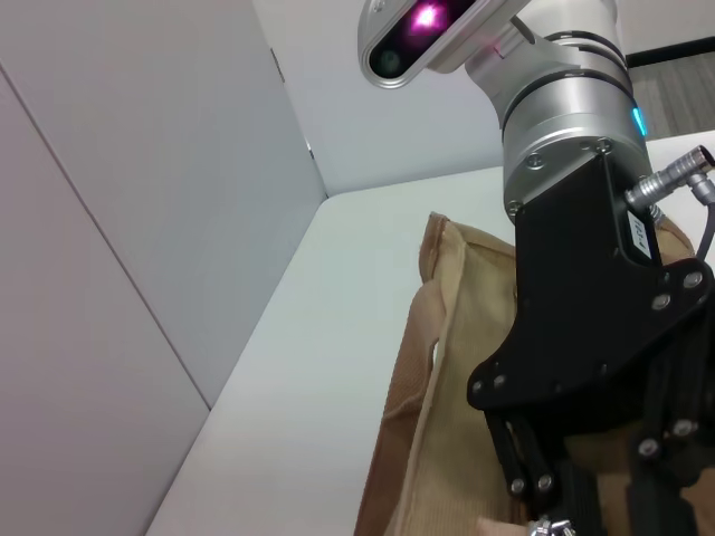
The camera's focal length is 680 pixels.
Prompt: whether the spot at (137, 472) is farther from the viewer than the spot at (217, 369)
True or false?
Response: false

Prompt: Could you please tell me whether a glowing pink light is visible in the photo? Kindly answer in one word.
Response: Yes

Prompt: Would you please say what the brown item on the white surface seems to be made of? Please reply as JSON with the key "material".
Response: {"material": "fabric"}

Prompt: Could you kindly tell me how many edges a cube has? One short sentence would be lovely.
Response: A cube has twelve edges.

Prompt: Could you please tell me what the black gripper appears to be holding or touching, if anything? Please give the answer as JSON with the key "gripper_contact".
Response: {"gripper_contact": "a brown, bag-like item"}

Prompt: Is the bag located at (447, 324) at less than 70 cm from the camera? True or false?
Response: true

